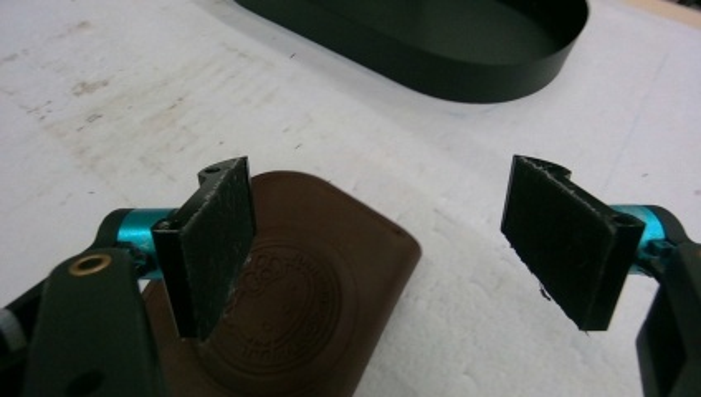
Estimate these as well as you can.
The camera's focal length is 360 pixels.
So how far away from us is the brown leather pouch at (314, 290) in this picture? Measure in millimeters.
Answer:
The brown leather pouch at (314, 290) sits about 135 mm away.
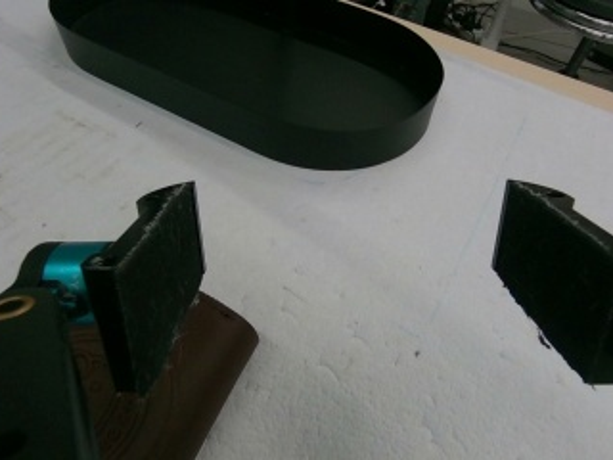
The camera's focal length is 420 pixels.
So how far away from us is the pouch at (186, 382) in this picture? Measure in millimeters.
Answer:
The pouch at (186, 382) sits about 142 mm away.
